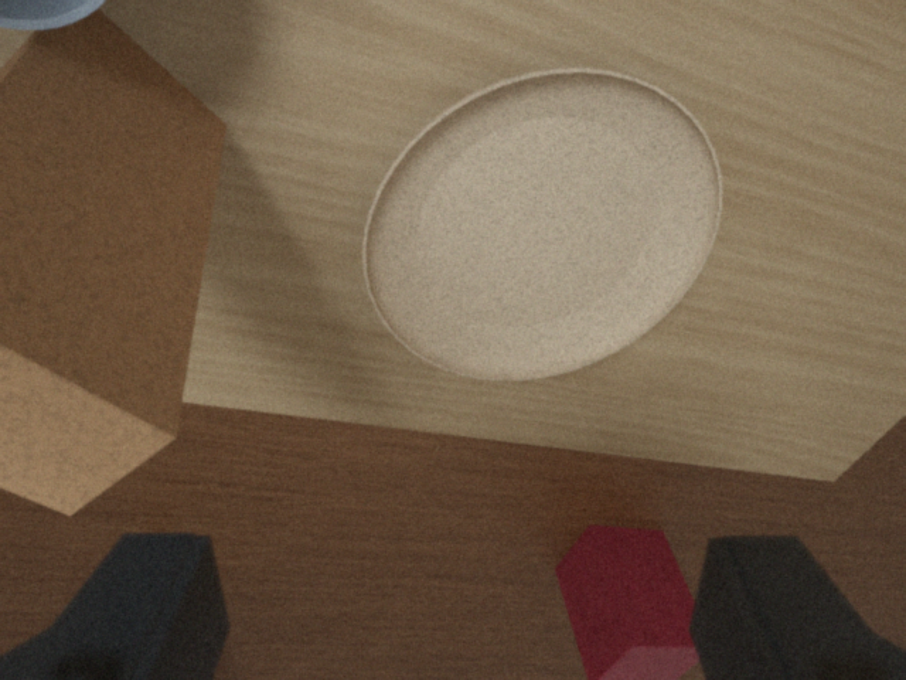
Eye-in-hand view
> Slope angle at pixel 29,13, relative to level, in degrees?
about 89 deg
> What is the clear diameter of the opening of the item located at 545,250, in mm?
about 235 mm
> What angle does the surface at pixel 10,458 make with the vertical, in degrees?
about 90 deg
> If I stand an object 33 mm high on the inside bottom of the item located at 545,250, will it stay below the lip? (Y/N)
N
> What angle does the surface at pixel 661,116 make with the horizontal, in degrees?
about 26 deg
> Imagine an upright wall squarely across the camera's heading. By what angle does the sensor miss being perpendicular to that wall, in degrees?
about 43 deg
